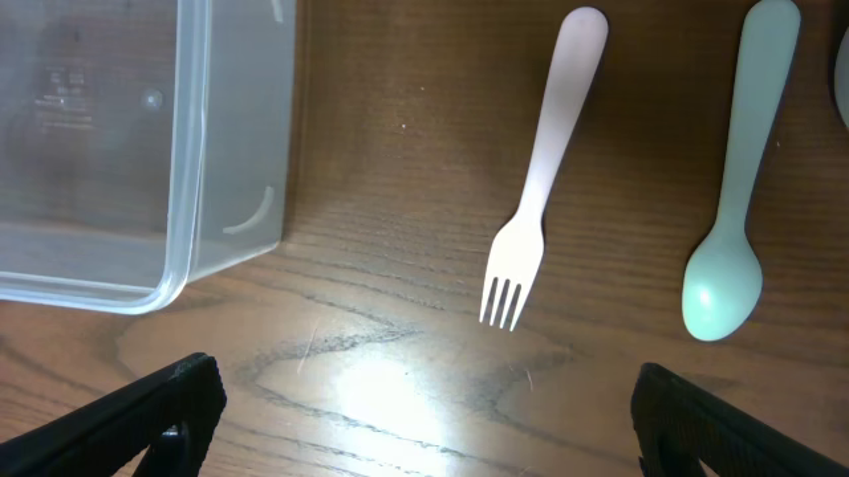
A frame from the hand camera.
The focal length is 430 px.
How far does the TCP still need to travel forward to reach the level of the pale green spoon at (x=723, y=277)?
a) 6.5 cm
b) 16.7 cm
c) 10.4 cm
c

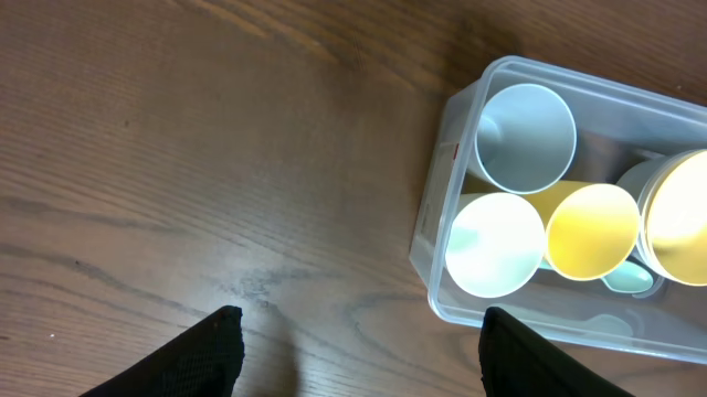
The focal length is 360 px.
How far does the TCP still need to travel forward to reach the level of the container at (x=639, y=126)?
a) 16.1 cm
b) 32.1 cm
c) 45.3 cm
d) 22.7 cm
d

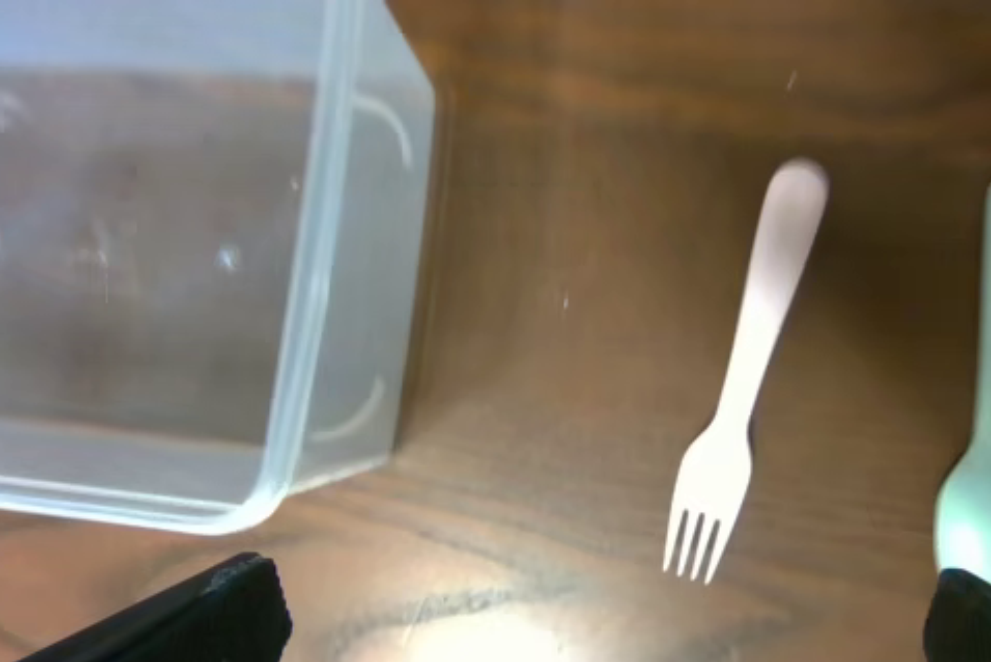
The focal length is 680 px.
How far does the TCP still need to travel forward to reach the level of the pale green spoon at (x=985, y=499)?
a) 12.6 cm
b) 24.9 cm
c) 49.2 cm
a

